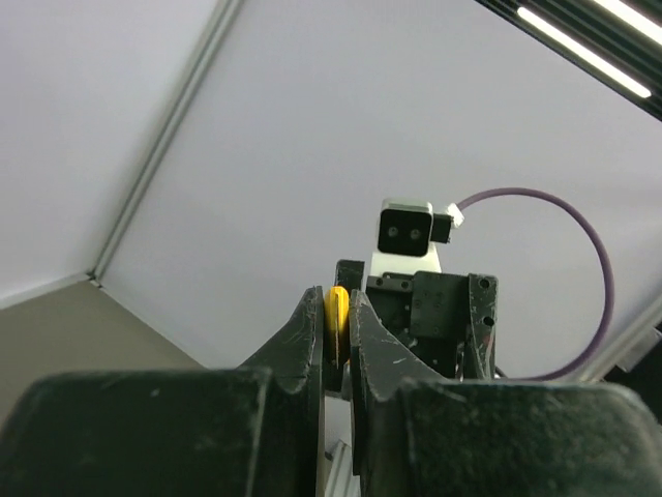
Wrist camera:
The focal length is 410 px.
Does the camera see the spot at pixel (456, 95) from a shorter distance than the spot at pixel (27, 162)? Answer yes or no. no
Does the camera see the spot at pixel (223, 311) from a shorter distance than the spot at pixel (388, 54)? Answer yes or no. no
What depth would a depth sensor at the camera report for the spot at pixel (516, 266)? Its depth is about 32.3 inches.
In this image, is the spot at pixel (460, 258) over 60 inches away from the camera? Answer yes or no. no
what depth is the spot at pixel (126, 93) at The camera is 29.4 inches from the spot at pixel (126, 93).
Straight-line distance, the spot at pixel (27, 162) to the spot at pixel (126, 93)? 8.3 inches
